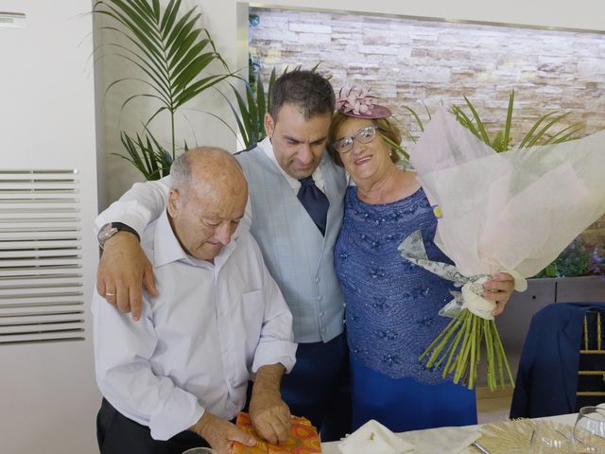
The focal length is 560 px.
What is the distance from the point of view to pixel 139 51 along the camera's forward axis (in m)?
3.29

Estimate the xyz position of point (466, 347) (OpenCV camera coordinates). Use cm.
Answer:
(51, 37, 175)

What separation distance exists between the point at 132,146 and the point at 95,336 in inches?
68.7

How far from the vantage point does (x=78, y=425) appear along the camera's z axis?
9.57 ft

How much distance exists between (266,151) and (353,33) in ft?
6.50

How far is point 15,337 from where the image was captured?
280cm

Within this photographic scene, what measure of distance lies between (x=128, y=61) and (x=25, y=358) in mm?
1732

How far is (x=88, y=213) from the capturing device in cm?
282

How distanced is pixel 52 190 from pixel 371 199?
1.65m

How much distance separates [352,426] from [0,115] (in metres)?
2.14

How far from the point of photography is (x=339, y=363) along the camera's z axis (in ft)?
7.27

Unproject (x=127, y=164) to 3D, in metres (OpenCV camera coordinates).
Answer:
(-1.05, -0.38, 3.37)

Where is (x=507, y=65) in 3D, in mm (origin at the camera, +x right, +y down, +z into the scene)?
(1509, -1189, 4160)

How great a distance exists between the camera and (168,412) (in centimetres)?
155

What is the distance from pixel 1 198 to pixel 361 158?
71.5 inches

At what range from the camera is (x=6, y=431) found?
282 centimetres

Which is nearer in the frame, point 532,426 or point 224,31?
point 532,426

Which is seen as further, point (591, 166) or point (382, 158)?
point (382, 158)

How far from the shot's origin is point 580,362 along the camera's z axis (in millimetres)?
2475

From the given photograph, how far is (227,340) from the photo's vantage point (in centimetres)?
174

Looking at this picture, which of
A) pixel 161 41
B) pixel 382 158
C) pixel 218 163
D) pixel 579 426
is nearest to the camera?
pixel 579 426

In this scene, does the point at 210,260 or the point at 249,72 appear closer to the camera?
the point at 210,260

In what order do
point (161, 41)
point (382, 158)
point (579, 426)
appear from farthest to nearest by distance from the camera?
point (161, 41)
point (382, 158)
point (579, 426)
